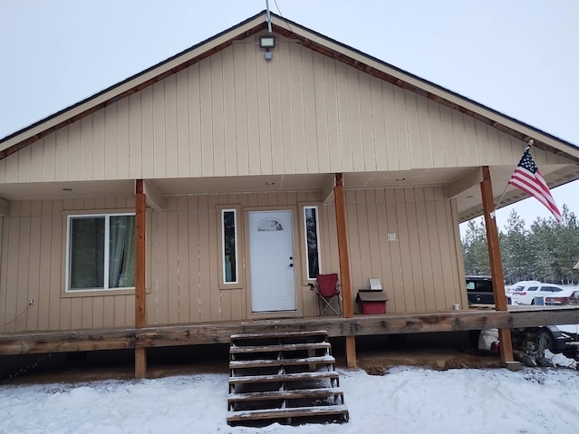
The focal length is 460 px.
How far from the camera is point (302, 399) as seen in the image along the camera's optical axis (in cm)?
546

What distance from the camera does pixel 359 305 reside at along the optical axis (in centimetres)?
828

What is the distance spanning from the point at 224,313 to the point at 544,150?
584 cm

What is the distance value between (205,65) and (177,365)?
4.64m

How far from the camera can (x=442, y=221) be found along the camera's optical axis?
865 cm

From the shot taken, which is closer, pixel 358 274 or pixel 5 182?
pixel 5 182

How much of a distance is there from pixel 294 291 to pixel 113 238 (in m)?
3.38

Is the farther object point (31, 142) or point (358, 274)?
point (358, 274)

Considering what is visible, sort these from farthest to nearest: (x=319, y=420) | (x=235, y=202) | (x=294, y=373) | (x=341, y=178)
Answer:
(x=235, y=202) → (x=341, y=178) → (x=294, y=373) → (x=319, y=420)

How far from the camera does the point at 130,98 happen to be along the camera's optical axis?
272 inches

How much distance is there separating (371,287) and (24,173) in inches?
231

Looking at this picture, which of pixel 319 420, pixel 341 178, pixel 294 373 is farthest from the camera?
pixel 341 178

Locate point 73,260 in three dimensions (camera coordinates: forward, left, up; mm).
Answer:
(8137, 3799, -766)

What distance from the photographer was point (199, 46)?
22.2ft

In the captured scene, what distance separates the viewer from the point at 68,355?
786cm

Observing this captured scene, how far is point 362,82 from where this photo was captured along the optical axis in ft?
23.6

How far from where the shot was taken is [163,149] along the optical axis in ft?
22.4

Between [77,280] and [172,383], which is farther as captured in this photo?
[77,280]

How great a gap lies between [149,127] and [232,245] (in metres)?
2.61

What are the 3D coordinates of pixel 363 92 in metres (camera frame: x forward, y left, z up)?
(7.18, -1.16, 1.93)

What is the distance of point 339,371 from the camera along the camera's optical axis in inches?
255

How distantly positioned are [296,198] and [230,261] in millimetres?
1667

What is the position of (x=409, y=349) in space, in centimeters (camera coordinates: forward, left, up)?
(767, -199, -220)
